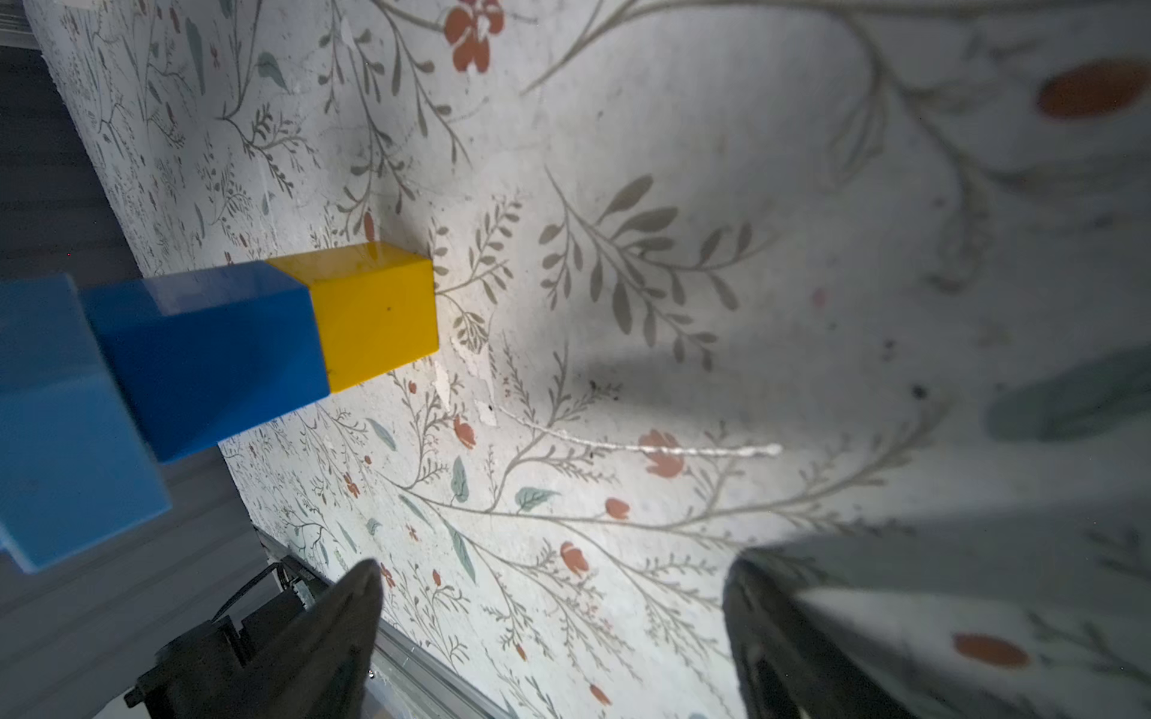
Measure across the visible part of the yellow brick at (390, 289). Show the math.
Real size ≈ 3.7 cm
Edges: (316, 320), (432, 273)
Apparent size = √((432 − 316)² + (320 − 273)²) = 125 px
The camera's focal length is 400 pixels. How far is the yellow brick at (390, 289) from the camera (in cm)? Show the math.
Depth = focal length × real size ÷ apparent size = 400 × 3.7 ÷ 125 = 11.8 cm
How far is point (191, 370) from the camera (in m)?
0.093
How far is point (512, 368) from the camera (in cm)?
12.4
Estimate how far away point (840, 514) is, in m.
0.076
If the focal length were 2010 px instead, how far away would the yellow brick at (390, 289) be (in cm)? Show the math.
Depth = focal length × real size ÷ apparent size = 2010 × 3.7 ÷ 125 = 59.5 cm
